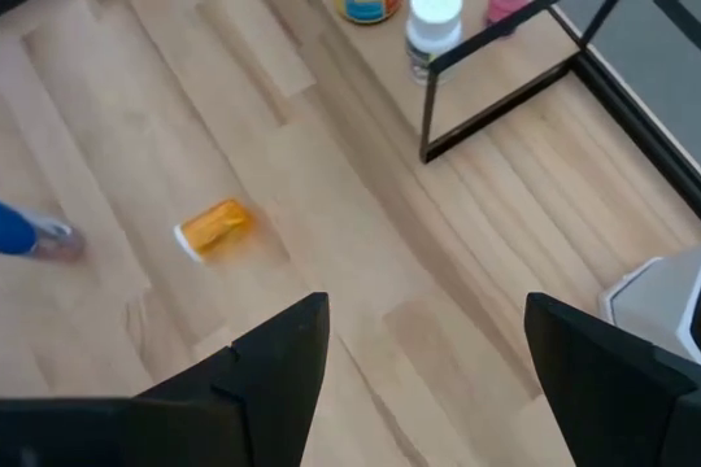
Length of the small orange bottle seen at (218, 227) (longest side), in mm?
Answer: 71 millimetres
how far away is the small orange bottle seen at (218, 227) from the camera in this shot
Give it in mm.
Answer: 427 millimetres
